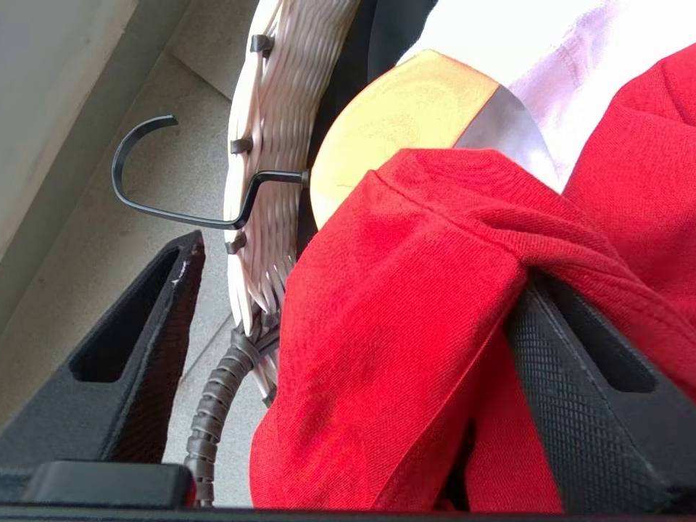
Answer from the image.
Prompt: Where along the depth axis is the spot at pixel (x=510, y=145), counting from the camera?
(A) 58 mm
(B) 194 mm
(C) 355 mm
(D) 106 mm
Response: (B) 194 mm

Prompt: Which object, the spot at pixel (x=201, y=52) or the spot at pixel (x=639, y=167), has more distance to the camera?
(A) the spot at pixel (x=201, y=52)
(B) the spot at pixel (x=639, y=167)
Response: (A) the spot at pixel (x=201, y=52)

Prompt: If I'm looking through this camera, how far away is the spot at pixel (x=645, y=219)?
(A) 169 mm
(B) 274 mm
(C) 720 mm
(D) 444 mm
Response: (A) 169 mm

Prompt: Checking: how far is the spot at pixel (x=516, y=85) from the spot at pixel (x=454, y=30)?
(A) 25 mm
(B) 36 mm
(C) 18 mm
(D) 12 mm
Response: (B) 36 mm

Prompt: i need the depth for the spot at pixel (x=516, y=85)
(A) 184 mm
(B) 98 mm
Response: (A) 184 mm

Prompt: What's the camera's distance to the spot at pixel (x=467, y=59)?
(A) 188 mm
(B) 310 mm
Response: (A) 188 mm

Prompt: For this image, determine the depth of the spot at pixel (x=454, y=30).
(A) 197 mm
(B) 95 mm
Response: (A) 197 mm

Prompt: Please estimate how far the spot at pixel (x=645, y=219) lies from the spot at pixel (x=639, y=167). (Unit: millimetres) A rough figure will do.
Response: 19 mm

